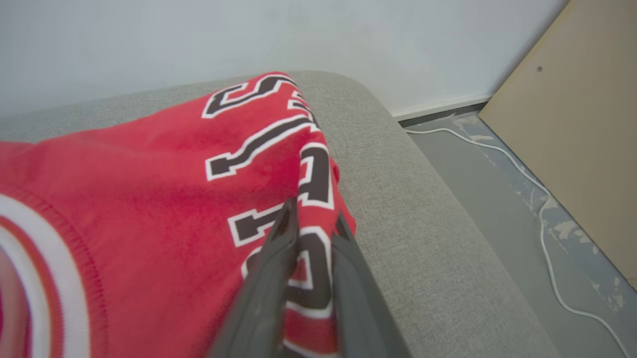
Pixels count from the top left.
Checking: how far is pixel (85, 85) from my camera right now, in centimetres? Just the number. 30.7
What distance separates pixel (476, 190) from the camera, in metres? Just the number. 0.684
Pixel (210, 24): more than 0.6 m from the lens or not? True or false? False.
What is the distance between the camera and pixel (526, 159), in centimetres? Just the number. 73.2
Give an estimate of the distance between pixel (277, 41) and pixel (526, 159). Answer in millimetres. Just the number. 805
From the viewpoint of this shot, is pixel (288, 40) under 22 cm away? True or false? False.
